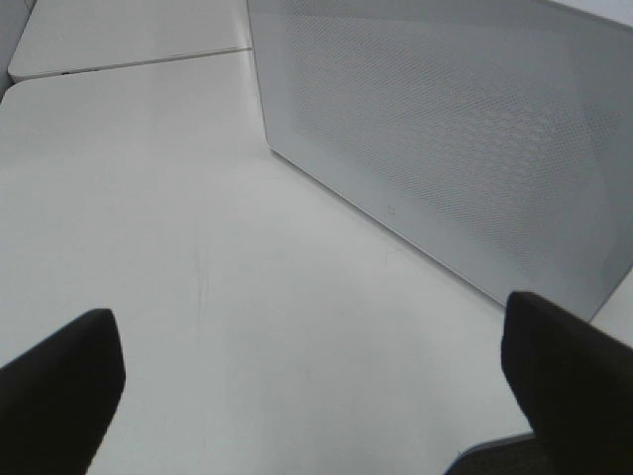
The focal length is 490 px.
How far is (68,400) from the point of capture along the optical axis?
97 mm

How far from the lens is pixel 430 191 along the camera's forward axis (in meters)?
0.382

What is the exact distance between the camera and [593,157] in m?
0.265

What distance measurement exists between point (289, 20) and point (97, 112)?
34.4 cm

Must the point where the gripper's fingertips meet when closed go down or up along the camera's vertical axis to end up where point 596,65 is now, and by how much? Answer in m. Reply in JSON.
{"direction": "up", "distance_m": 0.104}

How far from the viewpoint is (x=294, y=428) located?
0.359 m

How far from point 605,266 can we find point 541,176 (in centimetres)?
6.7

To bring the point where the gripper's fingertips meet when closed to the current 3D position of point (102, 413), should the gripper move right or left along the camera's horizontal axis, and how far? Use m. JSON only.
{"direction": "left", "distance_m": 0.047}

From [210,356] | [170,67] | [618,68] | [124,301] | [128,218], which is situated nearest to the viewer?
[618,68]

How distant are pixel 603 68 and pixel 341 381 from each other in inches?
10.72

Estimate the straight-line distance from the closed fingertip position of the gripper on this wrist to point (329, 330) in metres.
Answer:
0.295

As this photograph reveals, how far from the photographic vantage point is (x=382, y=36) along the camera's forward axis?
330 millimetres

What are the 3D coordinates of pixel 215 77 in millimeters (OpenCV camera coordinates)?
(-134, -186, 659)

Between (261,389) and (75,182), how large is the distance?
0.325m

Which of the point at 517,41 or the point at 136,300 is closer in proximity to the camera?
the point at 517,41

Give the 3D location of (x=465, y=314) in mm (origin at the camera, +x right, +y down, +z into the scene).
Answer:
(126, 82, 411)

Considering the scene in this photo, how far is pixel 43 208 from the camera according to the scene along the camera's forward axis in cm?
52.0

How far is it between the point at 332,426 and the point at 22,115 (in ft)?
1.803

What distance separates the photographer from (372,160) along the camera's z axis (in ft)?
1.366

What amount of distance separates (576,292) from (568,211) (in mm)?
65

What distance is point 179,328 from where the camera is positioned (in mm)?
418

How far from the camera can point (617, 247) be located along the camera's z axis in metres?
0.284

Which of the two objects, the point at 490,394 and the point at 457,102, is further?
the point at 490,394

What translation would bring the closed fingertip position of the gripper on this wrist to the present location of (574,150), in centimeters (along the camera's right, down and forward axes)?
(14.3, -6.8, 15.1)

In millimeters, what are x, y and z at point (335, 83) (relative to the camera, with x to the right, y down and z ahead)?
(17, -107, 395)

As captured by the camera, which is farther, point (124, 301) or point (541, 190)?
point (124, 301)

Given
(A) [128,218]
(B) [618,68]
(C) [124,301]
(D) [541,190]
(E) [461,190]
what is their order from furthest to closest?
1. (A) [128,218]
2. (C) [124,301]
3. (E) [461,190]
4. (D) [541,190]
5. (B) [618,68]
